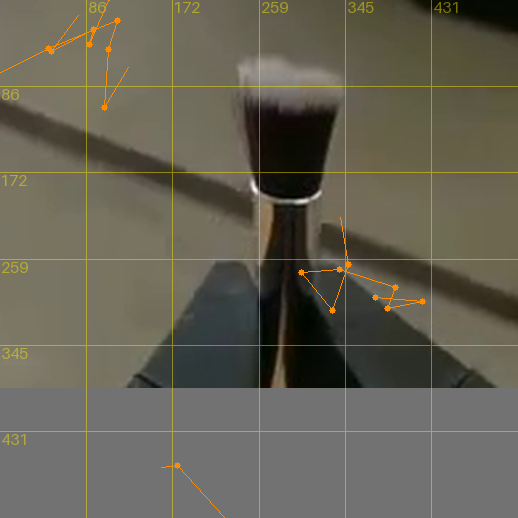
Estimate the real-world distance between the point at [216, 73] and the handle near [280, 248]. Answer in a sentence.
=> A straight line from the point at [216, 73] to the handle near [280, 248] would be 6.5 ft long.
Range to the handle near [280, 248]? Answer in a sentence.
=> The distance between the camera and the handle near [280, 248] comes out to 0.3 ft.
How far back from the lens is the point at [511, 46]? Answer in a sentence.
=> In camera coordinates, the point at [511, 46] has a depth of 7.7 ft.
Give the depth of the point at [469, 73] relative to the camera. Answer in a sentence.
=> The point at [469, 73] sits 7.2 ft from the camera.
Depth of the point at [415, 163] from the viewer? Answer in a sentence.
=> Measured from the camera, the point at [415, 163] is 6.2 ft away.
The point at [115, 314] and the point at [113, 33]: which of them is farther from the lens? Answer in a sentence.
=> Out of the point at [115, 314] and the point at [113, 33], the one further from the camera is the point at [113, 33].
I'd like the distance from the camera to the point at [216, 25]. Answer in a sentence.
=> The camera sees the point at [216, 25] at a depth of 7.2 ft.
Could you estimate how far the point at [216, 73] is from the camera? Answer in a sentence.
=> The scene depth at the point at [216, 73] is 6.7 ft.
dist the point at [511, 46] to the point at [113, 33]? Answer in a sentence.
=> The real-world distance between the point at [511, 46] and the point at [113, 33] is approximately 3.5 ft.
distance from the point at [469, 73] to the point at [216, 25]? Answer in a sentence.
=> A straight line from the point at [469, 73] to the point at [216, 25] would be 2.1 ft long.
